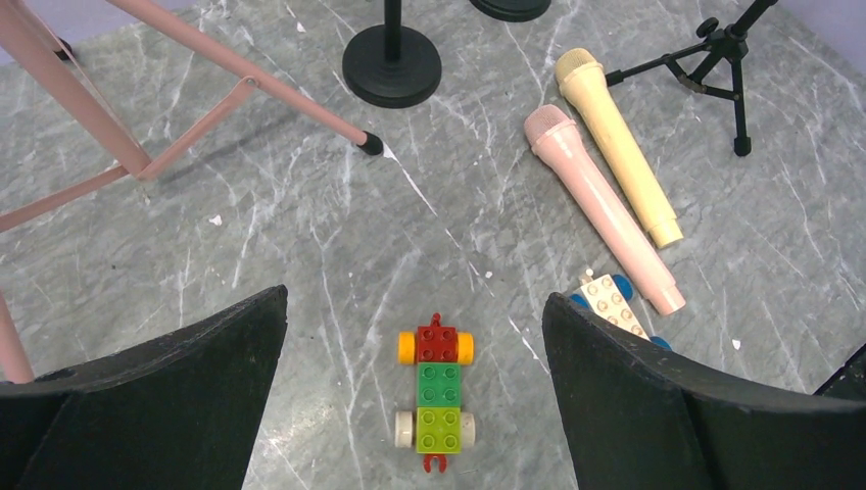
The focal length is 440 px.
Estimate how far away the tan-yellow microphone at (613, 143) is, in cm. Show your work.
Actual span ~ 23.0 cm
Edge pixels: (568, 52), (664, 246)
Apparent span = sqrt((664 - 568)**2 + (246 - 52)**2) = 216 px
Depth = focal length * actual span / apparent span = 440 * 23.0 / 216 = 46.9 cm
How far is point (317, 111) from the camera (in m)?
0.37
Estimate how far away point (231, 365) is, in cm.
10.9
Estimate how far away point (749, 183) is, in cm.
48.7
